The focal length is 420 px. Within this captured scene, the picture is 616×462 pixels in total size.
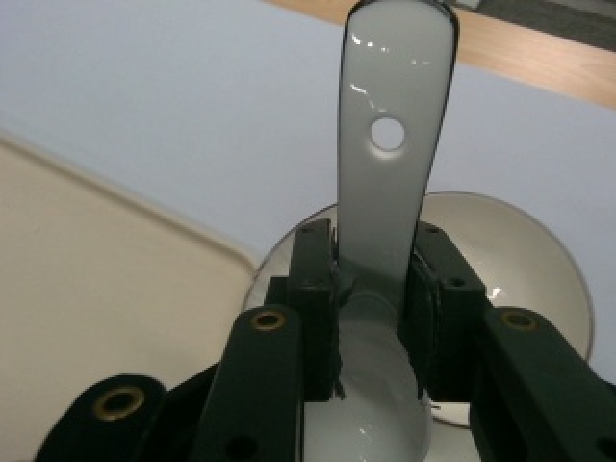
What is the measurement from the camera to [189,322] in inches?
10.66

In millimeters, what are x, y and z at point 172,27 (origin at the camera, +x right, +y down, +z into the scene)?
(-127, -191, 398)

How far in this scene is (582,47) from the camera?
380mm

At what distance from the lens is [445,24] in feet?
0.228

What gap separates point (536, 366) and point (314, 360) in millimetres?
38

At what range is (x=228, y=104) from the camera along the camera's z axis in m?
0.352

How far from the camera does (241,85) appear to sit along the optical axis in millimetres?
361

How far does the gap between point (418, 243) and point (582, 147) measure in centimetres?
29.3

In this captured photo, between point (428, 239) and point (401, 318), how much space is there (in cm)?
1.9

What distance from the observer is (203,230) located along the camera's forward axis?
0.968ft

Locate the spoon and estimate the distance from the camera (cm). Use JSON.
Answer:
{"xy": [389, 162], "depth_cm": 8.1}

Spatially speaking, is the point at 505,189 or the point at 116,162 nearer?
the point at 505,189

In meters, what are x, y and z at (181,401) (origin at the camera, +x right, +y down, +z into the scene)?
(-0.019, 0.026, 0.065)

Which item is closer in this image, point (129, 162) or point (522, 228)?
point (522, 228)

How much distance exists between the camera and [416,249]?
92 mm

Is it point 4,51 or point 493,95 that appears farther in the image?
point 4,51

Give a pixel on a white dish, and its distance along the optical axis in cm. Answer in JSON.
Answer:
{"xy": [528, 260], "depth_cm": 20.9}

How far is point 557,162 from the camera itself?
0.305 m

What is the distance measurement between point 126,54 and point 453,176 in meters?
0.308
